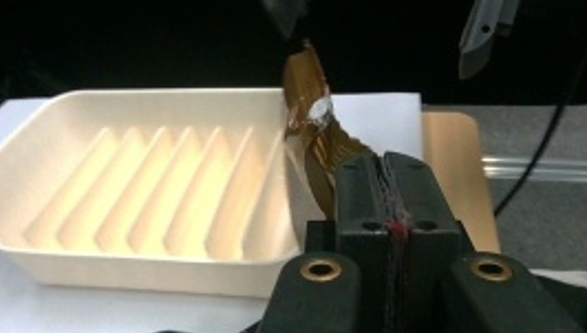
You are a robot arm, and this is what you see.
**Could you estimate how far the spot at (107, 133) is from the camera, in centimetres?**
approximately 41.7 centimetres

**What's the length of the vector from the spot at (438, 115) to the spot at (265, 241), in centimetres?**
approximately 28.5 centimetres

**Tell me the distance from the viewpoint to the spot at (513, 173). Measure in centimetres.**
approximately 129.3 centimetres

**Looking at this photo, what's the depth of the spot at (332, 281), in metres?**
approximately 0.069 metres

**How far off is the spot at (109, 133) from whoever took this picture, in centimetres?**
approximately 41.8 centimetres

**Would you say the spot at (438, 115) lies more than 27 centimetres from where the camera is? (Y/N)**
Y

